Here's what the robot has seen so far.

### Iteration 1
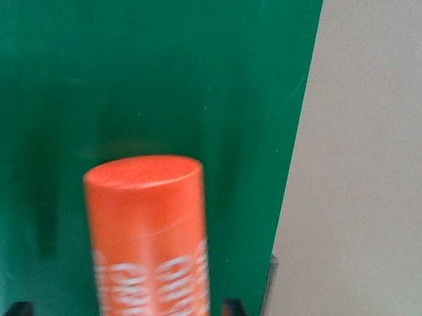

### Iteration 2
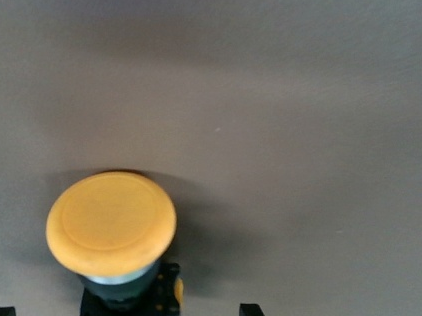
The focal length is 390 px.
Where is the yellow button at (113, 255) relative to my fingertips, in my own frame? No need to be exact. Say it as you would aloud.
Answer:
left zero centimetres, up four centimetres, back five centimetres
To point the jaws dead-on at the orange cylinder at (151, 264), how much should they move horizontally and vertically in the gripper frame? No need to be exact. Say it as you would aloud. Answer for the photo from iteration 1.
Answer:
right one centimetre, up three centimetres
